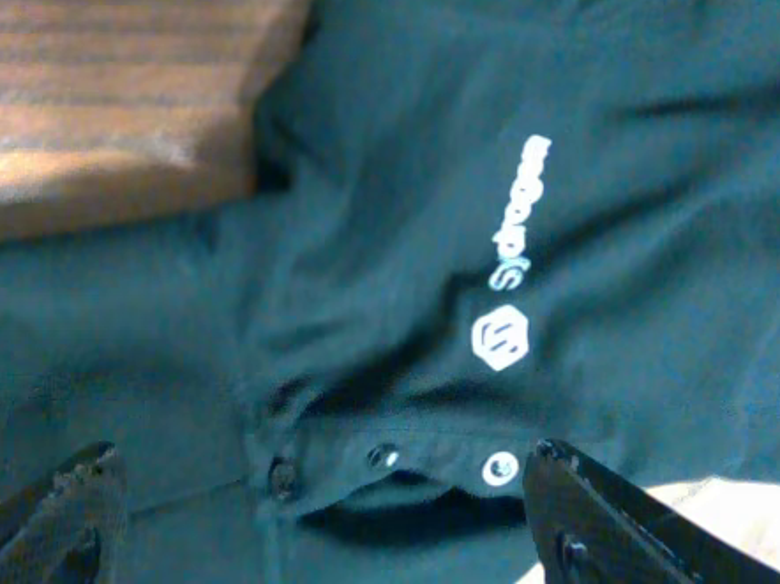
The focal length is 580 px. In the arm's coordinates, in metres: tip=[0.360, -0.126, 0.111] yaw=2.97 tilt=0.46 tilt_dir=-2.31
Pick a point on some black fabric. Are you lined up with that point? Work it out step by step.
Black fabric: pixel (629, 304)
Spot straight below the gripper: (246, 343)
Error right in the image ≈ 0.156 m
Error up in the image ≈ 0.010 m
Image right, in the arm's axes = (cos(yaw), sin(yaw)) = (cos(2.97), sin(2.97)) = (-0.985, 0.171)
Image up, in the arm's axes = (-sin(yaw), cos(yaw)) = (-0.171, -0.985)
Move = error right × image right + error up × image up = 0.156 × (-0.985, 0.171) + 0.010 × (-0.171, -0.985) = (-0.155, 0.017) m
Goal = tip + move = (0.360, -0.126) + (-0.155, 0.017) = (0.205, -0.109) m
Length of the move = √((-0.155)² + 0.017²) = 0.156 m
Lined up (within 0.02 m)? 0.156 ≥ 0.02, so no
